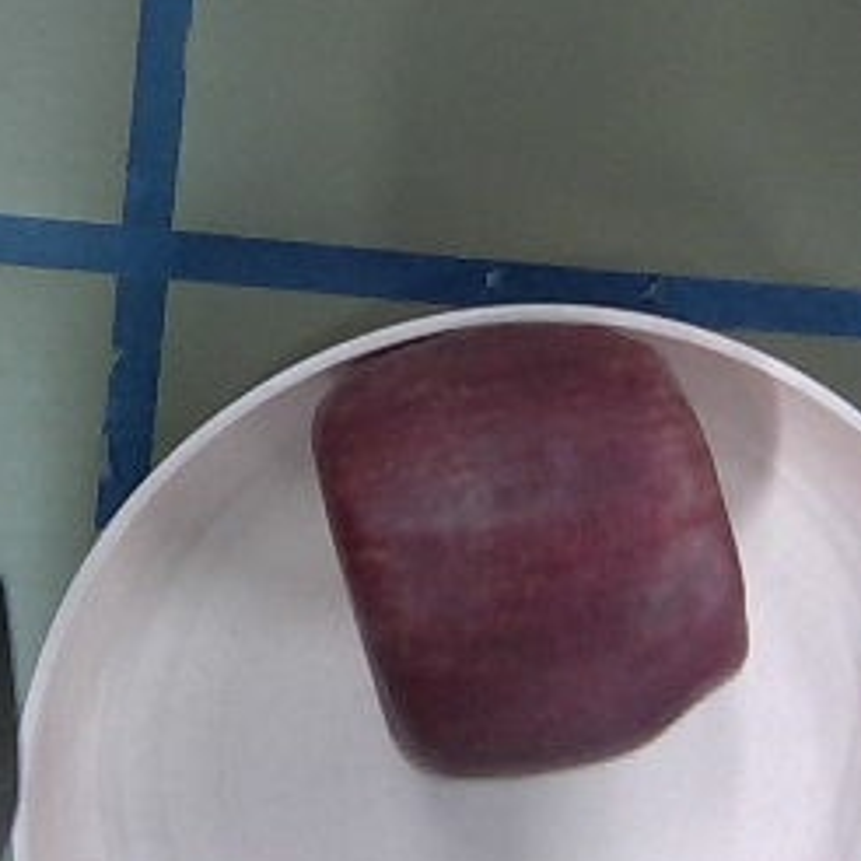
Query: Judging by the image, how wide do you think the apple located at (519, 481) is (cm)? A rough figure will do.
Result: Around 6 cm
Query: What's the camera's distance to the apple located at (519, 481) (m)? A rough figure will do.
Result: Around 0.26 m
